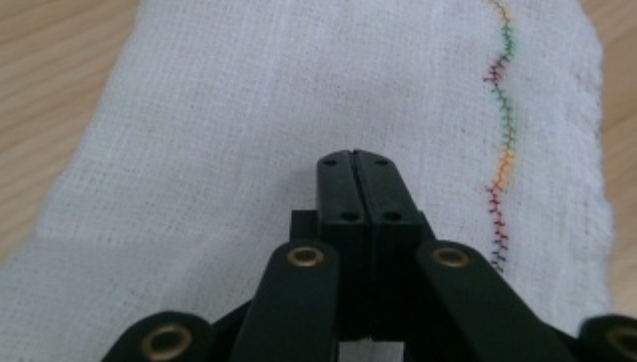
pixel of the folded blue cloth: not found
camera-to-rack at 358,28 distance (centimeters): not in view
